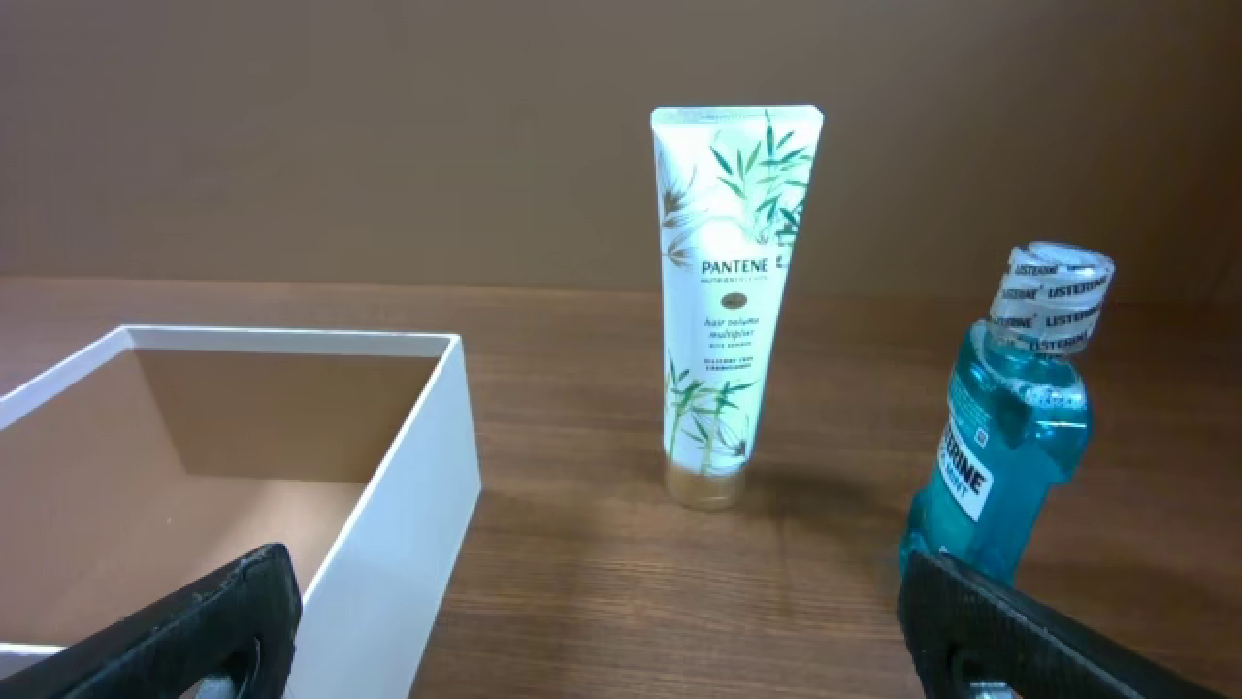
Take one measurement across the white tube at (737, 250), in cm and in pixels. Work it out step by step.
True span ≈ 20.5 cm
Edges: (737, 107), (737, 496)
Span in pixels = 496 − 107 = 389 px
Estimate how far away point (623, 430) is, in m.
0.422
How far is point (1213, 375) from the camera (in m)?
0.478
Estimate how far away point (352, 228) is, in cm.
62.2
